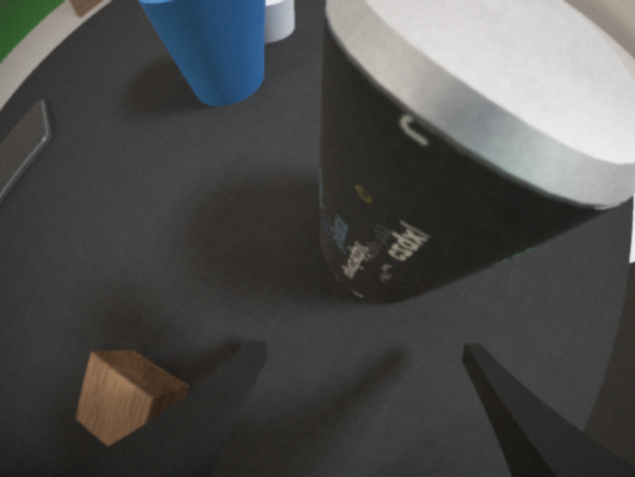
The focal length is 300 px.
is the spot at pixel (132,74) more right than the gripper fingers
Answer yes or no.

No

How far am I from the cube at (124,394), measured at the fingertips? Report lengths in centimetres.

9.8 centimetres

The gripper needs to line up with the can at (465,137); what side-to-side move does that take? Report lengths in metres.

Right 0.011 metres

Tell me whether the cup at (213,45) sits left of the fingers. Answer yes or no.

Yes

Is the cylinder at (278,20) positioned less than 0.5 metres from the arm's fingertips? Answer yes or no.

Yes

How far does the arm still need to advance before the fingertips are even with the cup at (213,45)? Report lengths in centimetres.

2.8 centimetres

